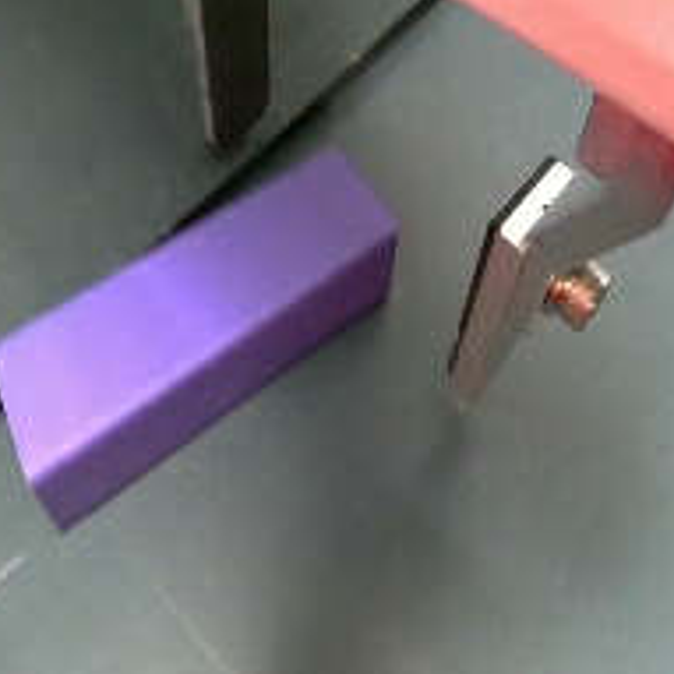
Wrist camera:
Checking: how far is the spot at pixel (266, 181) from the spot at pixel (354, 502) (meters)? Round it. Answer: 0.09
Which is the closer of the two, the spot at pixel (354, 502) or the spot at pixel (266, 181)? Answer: spot at pixel (354, 502)
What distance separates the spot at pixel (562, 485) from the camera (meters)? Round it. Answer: 0.14
